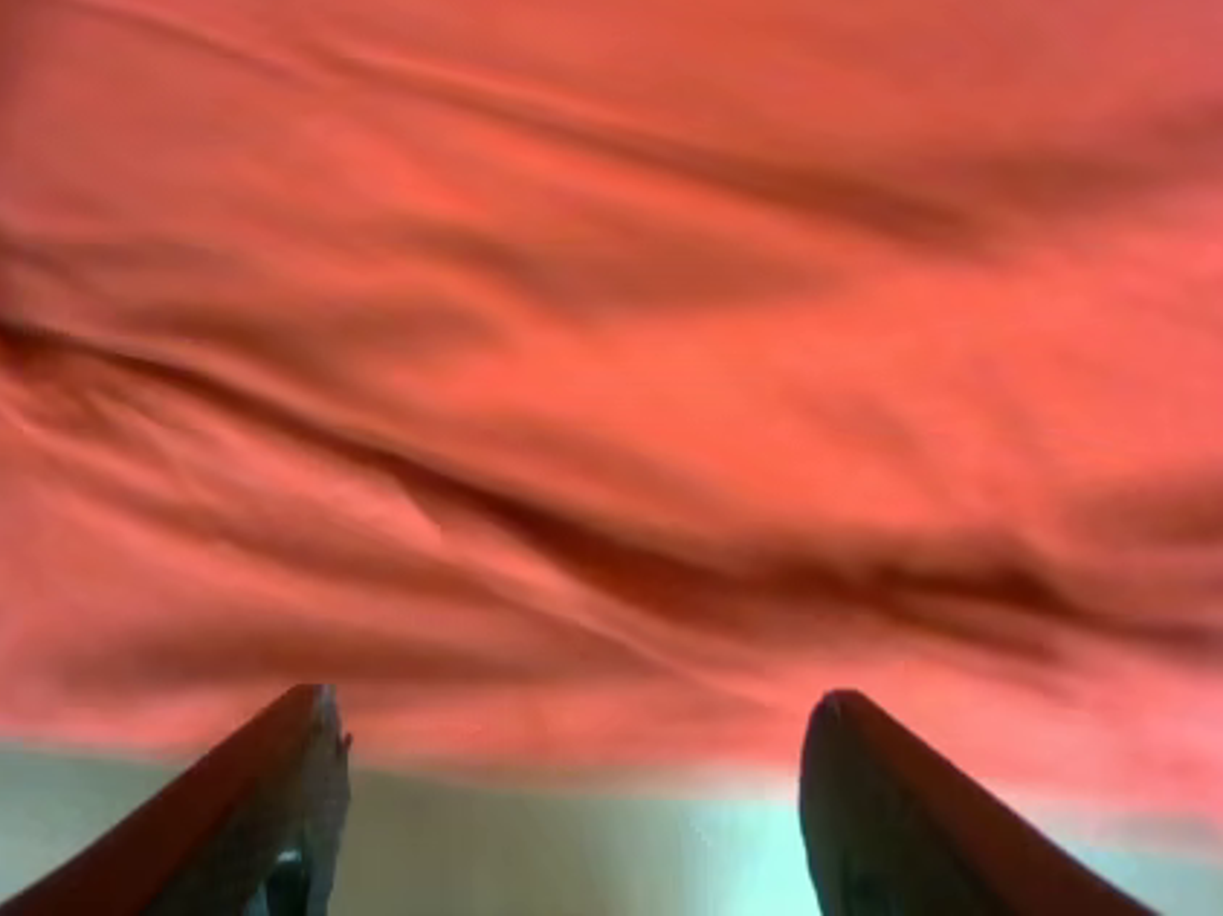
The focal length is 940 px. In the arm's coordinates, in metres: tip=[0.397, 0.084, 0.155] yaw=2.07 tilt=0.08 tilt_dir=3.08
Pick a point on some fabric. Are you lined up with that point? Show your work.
Fabric: pixel (595, 308)
Going straight down, the gripper lands at: (547, 307)
Error right in the image ≈ 0.012 m
Error up in the image ≈ -0.001 m
Image right, in the arm's axes = (cos(yaw), sin(yaw)) = (cos(2.07), sin(2.07)) = (-0.479, 0.878)
Image up, in the arm's axes = (-sin(yaw), cos(yaw)) = (-0.878, -0.479)
Move = error right × image right + error up × image up = 0.012 × (-0.479, 0.878) + (-0.001) × (-0.878, -0.479) = (-0.005, 0.011) m
New position = tip + move = (0.397, 0.084) + (-0.005, 0.011) = (0.392, 0.095) m
Distance to move = √((-0.005)² + 0.011²) = 0.012 m
Lined up (within 0.02 m)? 0.012 < 0.02, so yes
